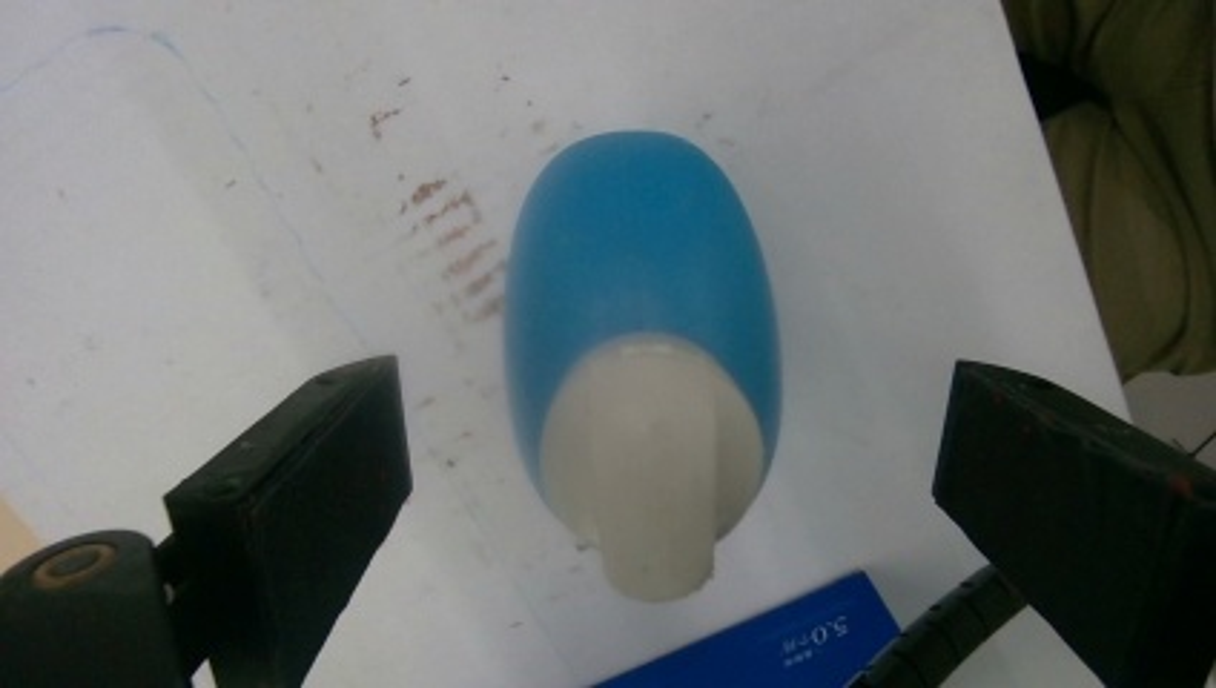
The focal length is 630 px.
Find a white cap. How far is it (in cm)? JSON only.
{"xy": [652, 445], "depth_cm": 8.3}
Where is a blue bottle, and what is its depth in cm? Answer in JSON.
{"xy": [643, 356], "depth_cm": 9.0}
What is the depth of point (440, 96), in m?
0.255
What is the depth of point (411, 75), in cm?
25.3
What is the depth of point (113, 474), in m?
0.298
